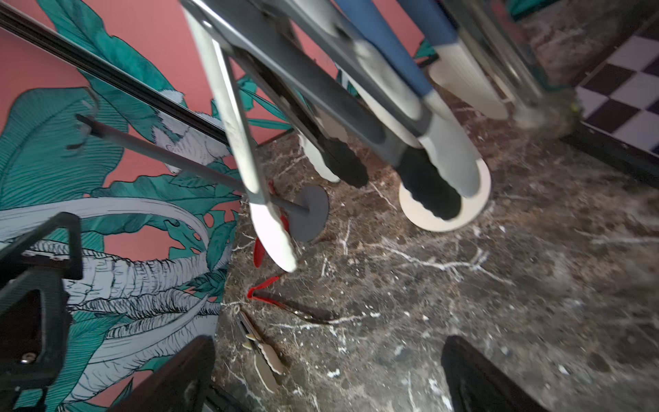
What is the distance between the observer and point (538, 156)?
0.318m

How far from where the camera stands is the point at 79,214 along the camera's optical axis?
0.556m

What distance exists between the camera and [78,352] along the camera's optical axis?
0.533 m

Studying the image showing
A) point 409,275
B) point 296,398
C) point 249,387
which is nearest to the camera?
point 409,275

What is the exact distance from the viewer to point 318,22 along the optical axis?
0.112 m

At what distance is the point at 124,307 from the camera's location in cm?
60.1

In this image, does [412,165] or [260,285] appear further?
[260,285]

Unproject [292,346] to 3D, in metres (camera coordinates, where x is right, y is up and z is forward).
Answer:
(-0.074, -0.278, 0.509)

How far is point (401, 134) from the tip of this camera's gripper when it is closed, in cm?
12.7

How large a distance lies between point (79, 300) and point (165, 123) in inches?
19.51

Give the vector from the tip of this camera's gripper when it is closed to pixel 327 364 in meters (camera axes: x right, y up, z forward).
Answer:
(0.003, -0.223, 0.348)

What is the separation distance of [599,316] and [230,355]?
2.424 feet

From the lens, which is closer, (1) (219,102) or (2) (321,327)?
(1) (219,102)

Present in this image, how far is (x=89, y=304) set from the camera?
554mm

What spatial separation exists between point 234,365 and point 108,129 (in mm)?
583

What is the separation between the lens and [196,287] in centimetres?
74.0

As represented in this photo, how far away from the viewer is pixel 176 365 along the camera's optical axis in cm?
7.4

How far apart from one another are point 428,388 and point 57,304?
1.377 feet

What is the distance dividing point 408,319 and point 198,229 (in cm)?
68.6

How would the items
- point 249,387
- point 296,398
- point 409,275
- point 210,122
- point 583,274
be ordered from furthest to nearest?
point 210,122
point 249,387
point 296,398
point 409,275
point 583,274

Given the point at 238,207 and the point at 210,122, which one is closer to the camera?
the point at 210,122

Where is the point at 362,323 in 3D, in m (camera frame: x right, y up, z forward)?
(0.066, -0.190, 0.419)

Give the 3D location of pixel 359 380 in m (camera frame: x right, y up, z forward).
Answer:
(0.057, -0.271, 0.397)

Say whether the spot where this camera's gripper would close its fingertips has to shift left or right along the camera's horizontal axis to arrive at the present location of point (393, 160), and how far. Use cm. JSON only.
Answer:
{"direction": "right", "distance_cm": 4.7}

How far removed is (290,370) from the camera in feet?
1.627

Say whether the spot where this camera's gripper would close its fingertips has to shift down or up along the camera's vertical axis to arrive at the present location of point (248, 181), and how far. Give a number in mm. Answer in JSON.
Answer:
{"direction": "up", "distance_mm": 73}

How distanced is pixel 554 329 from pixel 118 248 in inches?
34.61
